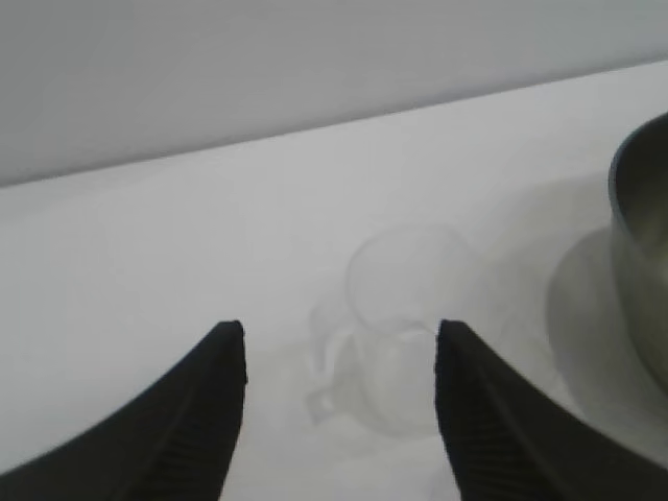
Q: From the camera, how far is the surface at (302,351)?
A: 281 mm
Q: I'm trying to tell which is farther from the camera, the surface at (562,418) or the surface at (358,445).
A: the surface at (358,445)
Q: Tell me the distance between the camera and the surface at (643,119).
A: 450 mm
